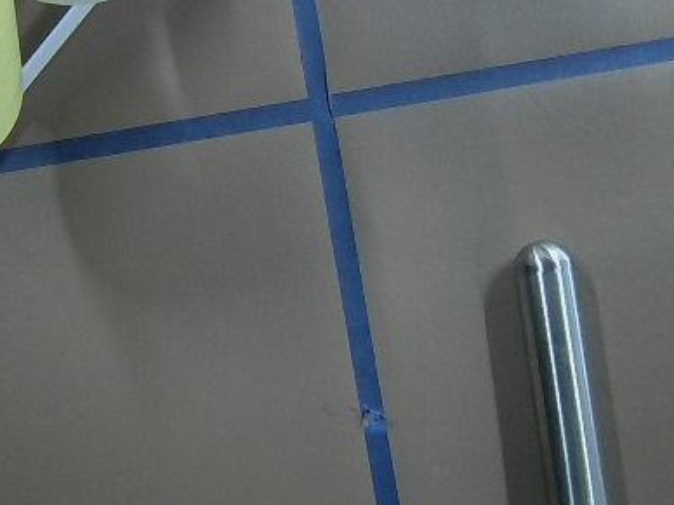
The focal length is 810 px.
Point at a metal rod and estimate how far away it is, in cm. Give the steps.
Location: (544, 268)
Edges: (551, 458), (599, 451)
Size in pixels = sqrt((599 - 551)**2 + (458 - 451)**2) = 49 px
True size ~ 1.9 cm
Distance = focal length * true size / size in pixels = 810 * 1.9 / 49 = 31.4 cm
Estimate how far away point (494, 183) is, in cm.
34.1
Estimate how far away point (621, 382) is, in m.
0.343
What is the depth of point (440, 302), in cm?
34.2
